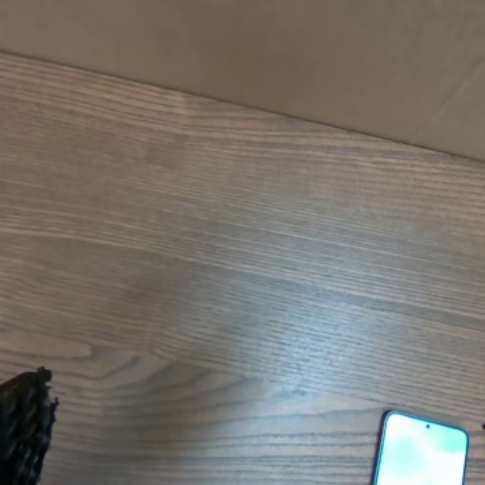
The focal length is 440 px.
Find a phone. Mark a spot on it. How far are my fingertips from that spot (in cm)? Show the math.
Where the fingertips would meet: pixel (256, 398), depth ≈ 9.5 cm
Phone: pixel (423, 445), depth ≈ 37.2 cm
Ahead = object depth - fingertip depth = 37.2 - 9.5 = 27.7 cm
Right of the fingertips ≈ 14.0 cm
Down from the fingertips ≈ 13.9 cm
Distance = sqrt(ahead^2 + right^2 + down^2) = sqrt(27.7^2 + 14.0^2 + 13.9^2) = 34.0 cm
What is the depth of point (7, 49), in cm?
42.8
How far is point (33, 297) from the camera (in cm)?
37.7
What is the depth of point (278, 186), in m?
0.423
